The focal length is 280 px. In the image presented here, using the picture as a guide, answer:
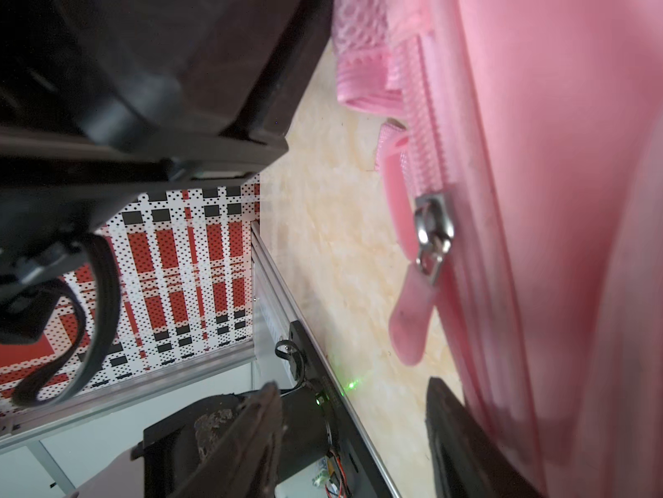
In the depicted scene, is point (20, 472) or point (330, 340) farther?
point (20, 472)

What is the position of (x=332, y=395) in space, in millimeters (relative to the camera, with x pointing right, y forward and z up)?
(2, 264, -128)

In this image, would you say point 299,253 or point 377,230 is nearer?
point 377,230

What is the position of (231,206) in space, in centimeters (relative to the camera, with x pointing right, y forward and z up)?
(-17.0, 49.0, 6.9)

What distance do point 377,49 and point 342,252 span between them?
0.543 feet

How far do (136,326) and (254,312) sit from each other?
0.661 feet

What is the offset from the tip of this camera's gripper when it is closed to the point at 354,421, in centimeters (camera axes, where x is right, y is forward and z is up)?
(1.4, 14.4, -8.8)

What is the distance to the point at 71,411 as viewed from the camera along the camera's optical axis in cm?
51.0

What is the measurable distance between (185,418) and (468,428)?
0.25 metres

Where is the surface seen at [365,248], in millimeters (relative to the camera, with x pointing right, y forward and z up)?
(24, 196, 0)

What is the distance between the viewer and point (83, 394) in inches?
20.85

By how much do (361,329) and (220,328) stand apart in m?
0.48

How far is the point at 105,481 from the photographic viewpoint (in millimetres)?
209

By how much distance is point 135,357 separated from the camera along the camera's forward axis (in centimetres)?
54.9

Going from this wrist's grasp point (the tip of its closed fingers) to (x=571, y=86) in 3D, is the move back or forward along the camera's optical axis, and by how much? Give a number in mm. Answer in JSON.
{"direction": "back", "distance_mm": 45}

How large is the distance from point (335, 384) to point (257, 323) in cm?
33.5

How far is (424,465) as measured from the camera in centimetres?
16.6

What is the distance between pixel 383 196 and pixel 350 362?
0.14 m

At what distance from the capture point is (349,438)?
0.24m

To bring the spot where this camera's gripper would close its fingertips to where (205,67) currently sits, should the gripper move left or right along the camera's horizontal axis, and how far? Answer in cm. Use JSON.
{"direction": "left", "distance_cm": 2.8}

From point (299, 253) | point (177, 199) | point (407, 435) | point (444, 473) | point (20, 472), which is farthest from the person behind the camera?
point (20, 472)

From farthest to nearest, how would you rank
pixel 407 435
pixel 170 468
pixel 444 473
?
pixel 170 468, pixel 407 435, pixel 444 473

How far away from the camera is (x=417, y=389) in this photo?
0.537ft

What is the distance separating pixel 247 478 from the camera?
73 millimetres

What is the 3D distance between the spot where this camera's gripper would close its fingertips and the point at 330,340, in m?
0.17

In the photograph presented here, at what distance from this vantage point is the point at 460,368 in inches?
2.91

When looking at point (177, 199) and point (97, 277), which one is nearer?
point (97, 277)
